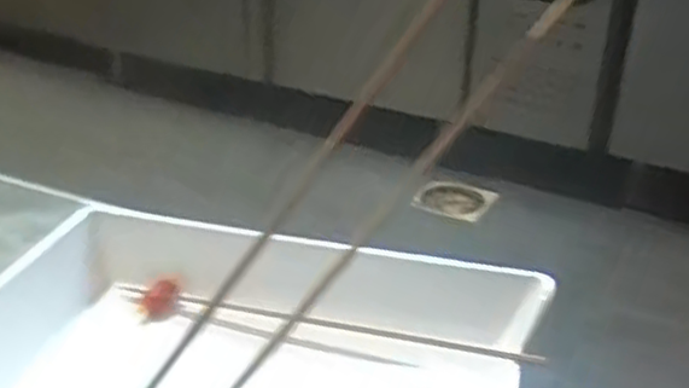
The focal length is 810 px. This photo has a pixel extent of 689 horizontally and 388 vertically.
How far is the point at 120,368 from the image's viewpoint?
674 millimetres

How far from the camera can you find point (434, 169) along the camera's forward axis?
2.297m

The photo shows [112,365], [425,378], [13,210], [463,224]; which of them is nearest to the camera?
[425,378]

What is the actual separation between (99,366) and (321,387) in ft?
0.624

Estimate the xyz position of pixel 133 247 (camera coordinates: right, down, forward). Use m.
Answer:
(-0.183, 0.046, 0.708)

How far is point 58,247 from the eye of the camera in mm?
701

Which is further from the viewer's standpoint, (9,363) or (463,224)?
(463,224)

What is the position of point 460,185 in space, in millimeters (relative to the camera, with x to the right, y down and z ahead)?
(324, -24, 2264)

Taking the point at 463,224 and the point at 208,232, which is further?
the point at 463,224

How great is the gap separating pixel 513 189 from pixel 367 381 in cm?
189.3

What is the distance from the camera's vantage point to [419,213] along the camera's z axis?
2.423 metres

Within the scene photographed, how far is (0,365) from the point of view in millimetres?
710

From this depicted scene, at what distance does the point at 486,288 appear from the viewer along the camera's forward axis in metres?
0.644

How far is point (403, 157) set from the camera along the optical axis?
97.14 inches

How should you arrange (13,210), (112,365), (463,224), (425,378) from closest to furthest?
(425,378) → (112,365) → (13,210) → (463,224)

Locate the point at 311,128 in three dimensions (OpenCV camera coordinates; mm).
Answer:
(-105, -213, 2671)

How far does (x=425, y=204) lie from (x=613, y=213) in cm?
51.5

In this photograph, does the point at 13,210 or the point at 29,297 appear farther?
the point at 13,210

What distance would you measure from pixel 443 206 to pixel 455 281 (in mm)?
1592

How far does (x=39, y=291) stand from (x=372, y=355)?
0.304 m

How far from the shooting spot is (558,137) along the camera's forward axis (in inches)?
103.88

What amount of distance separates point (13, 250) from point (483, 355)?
0.470 metres

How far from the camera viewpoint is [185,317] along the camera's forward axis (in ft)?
2.163
